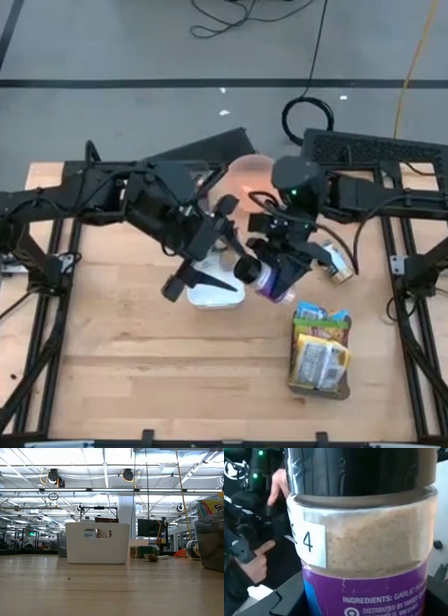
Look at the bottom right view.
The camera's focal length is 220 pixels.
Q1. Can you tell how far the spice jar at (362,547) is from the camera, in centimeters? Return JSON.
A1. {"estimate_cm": 6}

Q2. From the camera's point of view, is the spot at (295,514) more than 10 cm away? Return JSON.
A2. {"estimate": false}

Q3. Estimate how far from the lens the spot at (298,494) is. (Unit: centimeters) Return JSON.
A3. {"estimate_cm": 6}

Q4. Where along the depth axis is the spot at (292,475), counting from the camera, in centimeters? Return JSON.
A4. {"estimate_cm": 6}

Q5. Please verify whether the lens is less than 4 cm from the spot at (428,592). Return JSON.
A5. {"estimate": false}

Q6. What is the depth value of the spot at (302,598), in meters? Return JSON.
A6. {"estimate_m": 0.07}

